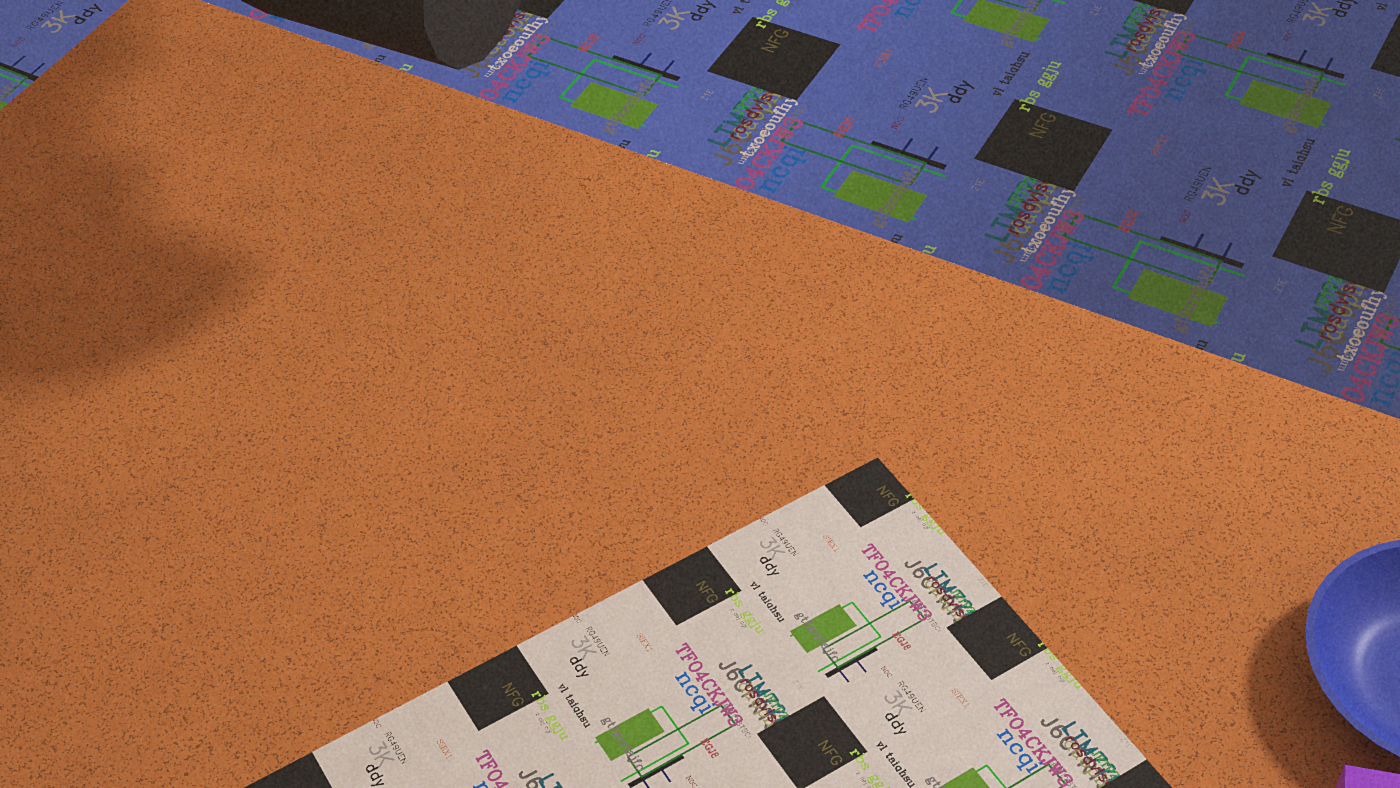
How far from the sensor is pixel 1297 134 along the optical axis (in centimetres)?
200.8

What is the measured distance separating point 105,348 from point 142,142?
0.436 feet

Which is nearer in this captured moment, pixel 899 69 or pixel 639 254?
pixel 639 254

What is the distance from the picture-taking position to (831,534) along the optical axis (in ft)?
2.51

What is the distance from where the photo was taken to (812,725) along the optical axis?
2.325 feet

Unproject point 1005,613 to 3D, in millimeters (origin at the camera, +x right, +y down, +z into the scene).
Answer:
(114, 82, 736)

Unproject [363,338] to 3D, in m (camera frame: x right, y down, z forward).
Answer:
(-0.144, -0.024, 0.845)

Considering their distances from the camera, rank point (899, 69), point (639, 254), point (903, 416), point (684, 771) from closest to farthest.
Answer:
point (684, 771) < point (903, 416) < point (639, 254) < point (899, 69)

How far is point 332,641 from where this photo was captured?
743 millimetres

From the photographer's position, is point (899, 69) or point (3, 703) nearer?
point (3, 703)

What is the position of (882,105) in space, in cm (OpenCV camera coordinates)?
(19.1, -30.1, 206.7)

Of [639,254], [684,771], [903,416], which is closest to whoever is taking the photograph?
[684,771]

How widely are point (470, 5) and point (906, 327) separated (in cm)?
22.5

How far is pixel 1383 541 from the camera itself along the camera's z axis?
2.462ft

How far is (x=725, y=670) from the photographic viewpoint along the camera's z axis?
0.73m

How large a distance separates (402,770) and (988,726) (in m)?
0.21

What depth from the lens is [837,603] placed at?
743 mm

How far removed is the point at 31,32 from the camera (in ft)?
7.27

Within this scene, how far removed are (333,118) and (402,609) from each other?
29.2 centimetres

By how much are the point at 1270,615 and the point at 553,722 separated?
0.27 metres

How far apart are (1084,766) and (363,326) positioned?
1.173ft

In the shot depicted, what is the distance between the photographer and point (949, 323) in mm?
835
